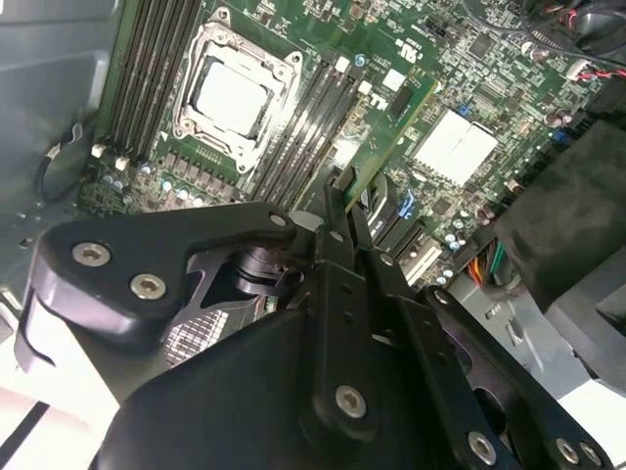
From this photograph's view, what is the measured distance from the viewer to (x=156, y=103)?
29.1cm

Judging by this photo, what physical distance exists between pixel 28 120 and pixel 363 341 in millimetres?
261

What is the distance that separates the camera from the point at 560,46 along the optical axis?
0.799 ft

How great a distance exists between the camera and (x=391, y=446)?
67 mm

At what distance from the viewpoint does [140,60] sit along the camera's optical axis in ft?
0.910

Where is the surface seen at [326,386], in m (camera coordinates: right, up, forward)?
(0.002, -0.026, 0.064)

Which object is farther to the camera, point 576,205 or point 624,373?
point 576,205

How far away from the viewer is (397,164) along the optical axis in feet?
0.982

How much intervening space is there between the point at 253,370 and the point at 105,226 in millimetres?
42

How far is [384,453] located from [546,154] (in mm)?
279

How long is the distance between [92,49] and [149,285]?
0.260 meters

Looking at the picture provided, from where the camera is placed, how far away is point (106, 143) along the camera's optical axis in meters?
0.307

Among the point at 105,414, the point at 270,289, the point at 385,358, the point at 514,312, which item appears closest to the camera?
the point at 105,414

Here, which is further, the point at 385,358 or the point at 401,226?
the point at 401,226

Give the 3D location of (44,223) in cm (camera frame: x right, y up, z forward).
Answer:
(-20.1, 0.6, 28.8)

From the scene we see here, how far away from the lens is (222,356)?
0.069 metres

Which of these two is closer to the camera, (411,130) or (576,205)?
(576,205)

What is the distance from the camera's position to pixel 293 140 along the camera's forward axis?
296 millimetres

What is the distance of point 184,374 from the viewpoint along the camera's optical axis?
0.063 m

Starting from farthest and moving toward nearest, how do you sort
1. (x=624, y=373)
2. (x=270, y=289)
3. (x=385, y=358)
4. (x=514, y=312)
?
(x=514, y=312)
(x=624, y=373)
(x=270, y=289)
(x=385, y=358)

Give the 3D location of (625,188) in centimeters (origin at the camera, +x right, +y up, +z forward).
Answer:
(16.6, 2.3, 20.2)

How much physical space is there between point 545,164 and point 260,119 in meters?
0.210

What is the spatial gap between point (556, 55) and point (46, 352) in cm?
30.7
